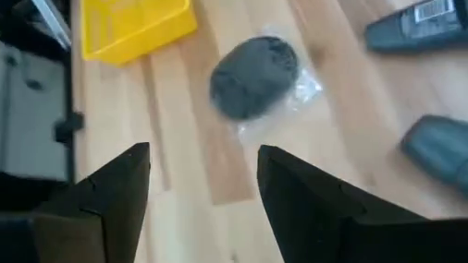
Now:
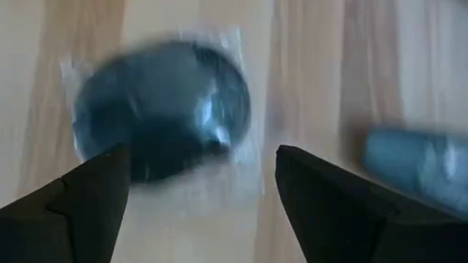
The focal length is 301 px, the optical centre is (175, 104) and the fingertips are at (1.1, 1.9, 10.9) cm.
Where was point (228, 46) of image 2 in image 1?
[271, 31]
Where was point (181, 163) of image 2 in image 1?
[265, 103]
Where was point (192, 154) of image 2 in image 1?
[270, 95]
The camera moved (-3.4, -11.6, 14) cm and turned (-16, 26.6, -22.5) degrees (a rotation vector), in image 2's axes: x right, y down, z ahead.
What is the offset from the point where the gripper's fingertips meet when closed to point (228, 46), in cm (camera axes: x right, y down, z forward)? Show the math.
Match in image 1: (271, 31)
Lens distortion: small
Without the rotation = (271, 31) rotated by (16, -26.6, 22.5) degrees = (171, -40)
Disparity in y = -40 - 46 = -86 px
Pixels from centre = -40 - 104 = -144 px
Depth = (focal length · move down - pixels from centre · move ahead) / disparity = (301 · (-11.6) - (-144) · 14) / (-86) = (-3491.6 - (-2016)) / (-86) = -1475.6 / (-86) = 17.2 cm
Right of the camera = (x - centre x) · depth / focal length = (228 - 175) · 17.2 / 301 = 3.0 cm
Down from the camera = (y - centre y) · depth / focal length = (46 - 104) · 17.2 / 301 = -3.3 cm
From the fingertips = (right, down, depth) - fingertips = (3.0, -3.3, 17.2) - (1.1, 1.9, 10.9) = (1.9, -5.2, 6.3) cm
Between the fingers? no
